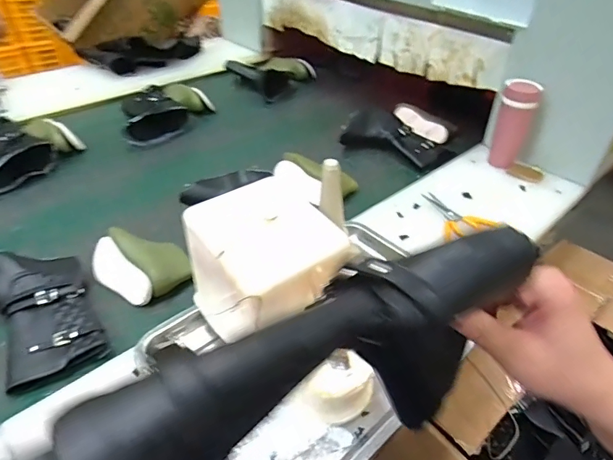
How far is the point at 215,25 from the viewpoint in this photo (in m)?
1.648

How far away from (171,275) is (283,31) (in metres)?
1.014

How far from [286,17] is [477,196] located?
2.902 feet

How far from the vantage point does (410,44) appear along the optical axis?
3.361 ft

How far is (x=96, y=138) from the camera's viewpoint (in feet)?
3.539

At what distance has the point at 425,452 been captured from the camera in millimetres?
605

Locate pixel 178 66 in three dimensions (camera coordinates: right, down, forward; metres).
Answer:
(-0.391, -0.501, 1.342)

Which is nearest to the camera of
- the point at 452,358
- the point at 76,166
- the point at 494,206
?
the point at 452,358

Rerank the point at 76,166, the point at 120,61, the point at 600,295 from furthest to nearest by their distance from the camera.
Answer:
1. the point at 120,61
2. the point at 76,166
3. the point at 600,295

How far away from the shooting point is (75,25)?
1.472 meters

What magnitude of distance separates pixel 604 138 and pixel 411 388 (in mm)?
760

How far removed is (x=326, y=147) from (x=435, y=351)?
82.1cm

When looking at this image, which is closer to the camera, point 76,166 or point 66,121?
point 76,166

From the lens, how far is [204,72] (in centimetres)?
132.7

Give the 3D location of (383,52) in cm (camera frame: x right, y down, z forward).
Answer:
(20.0, -45.9, 109.2)

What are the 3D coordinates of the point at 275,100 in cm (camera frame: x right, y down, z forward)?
(-9.0, -38.5, 127.4)

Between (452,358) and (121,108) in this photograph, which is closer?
(452,358)

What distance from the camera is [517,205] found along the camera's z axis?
0.807m

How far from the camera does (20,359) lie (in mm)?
566

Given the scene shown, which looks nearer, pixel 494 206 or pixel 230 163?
pixel 494 206

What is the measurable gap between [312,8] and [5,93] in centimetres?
84.0

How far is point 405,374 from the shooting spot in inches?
10.88

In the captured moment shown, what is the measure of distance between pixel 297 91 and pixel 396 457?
1024mm
